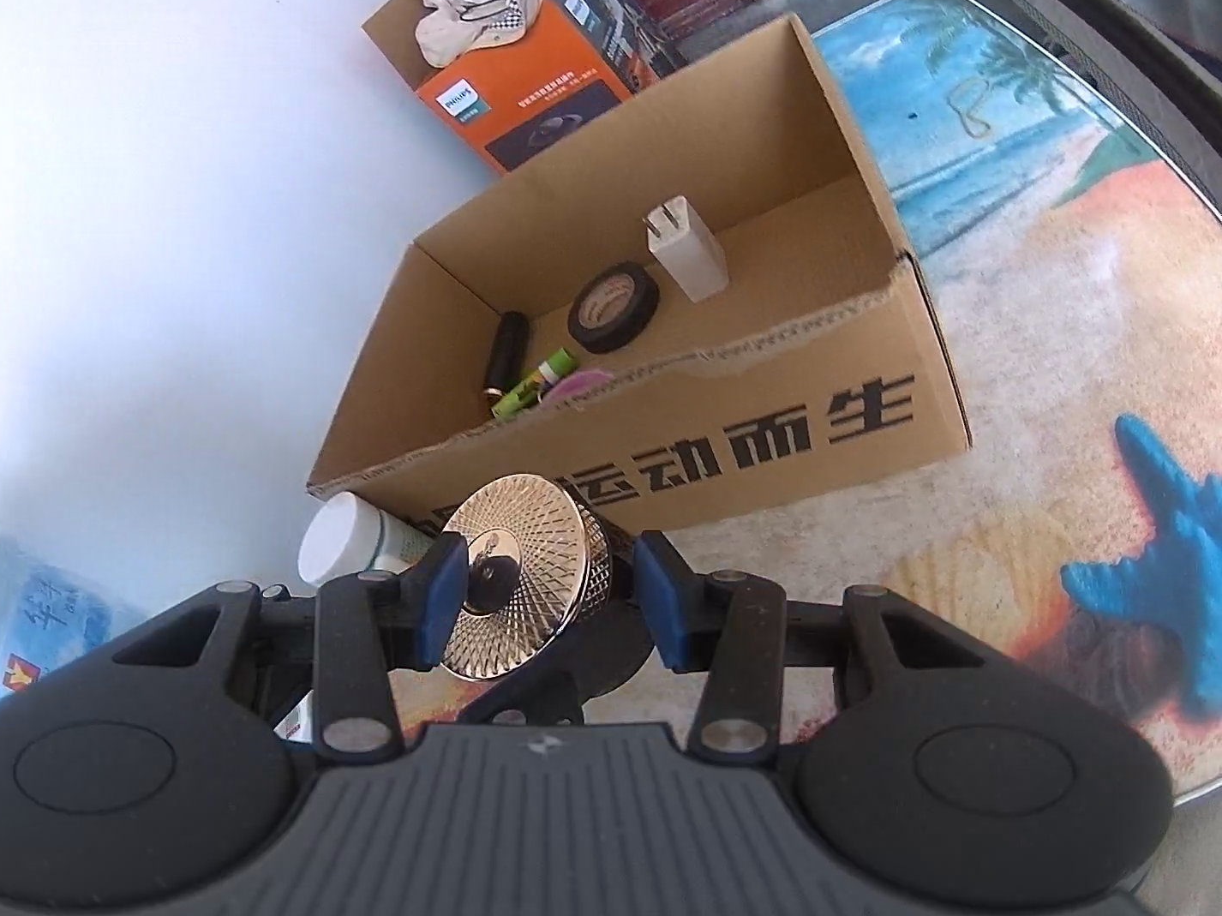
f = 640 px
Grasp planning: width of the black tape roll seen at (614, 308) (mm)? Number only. 63
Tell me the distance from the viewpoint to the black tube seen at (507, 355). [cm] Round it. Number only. 46
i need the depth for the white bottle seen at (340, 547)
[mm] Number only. 280
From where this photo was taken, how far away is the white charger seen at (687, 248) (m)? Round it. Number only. 0.35
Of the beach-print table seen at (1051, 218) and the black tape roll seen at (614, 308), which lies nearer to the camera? beach-print table
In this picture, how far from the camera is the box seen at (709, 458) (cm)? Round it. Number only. 24
